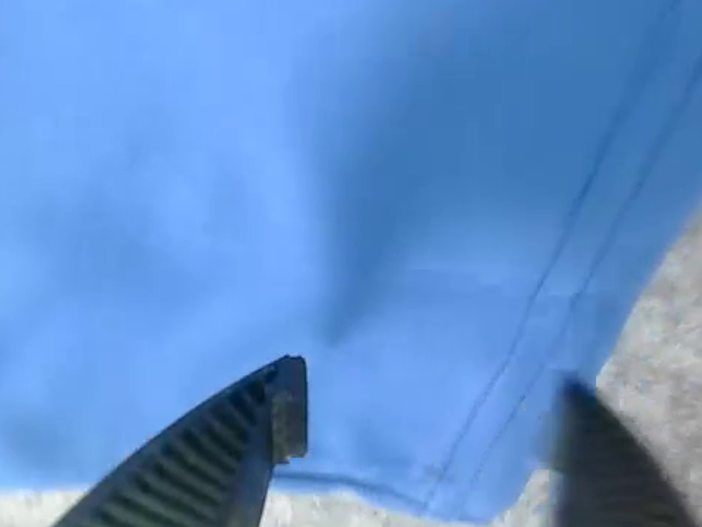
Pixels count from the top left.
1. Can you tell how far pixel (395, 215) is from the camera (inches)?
5.3
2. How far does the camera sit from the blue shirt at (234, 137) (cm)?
12.9
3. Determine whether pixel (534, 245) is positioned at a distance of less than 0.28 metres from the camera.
yes
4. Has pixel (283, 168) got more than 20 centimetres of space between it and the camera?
no
